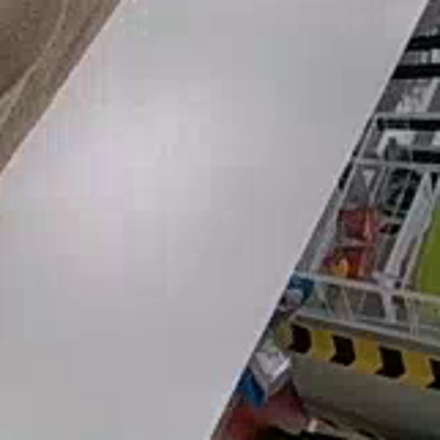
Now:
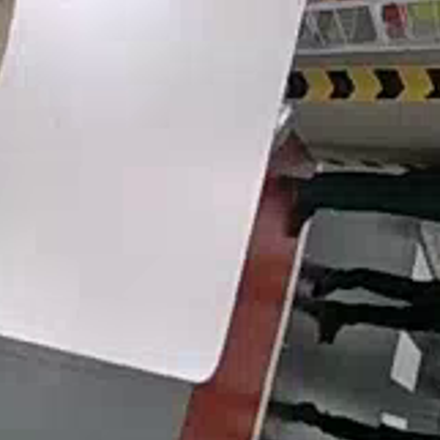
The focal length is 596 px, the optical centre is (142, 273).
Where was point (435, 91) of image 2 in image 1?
[436, 383]
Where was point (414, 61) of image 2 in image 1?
[417, 349]
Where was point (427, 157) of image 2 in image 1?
out of view
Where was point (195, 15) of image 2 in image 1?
[128, 311]
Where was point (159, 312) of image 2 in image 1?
out of view
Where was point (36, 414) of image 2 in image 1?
out of view
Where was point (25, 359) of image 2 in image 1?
out of view
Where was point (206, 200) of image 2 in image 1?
out of view
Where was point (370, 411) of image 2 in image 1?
out of view
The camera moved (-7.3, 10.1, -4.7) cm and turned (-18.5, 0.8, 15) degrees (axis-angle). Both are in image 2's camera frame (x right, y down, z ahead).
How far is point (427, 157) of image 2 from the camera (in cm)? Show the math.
Same point in image 1: out of view, so can't triangulate
Estimated depth ≈ 278.9 cm
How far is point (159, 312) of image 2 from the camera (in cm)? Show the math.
Same point in image 1: out of view, so can't triangulate
Estimated depth ≈ 51.5 cm
